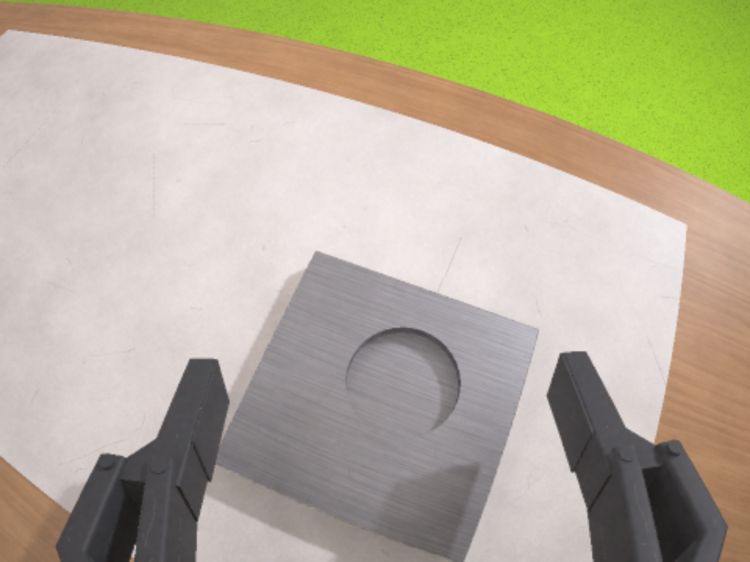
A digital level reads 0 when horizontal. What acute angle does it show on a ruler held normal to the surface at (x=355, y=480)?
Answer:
90°
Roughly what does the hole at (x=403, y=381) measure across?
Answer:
1.7 inches
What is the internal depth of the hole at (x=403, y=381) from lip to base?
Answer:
0.2 inches
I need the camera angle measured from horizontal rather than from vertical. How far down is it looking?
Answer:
64°
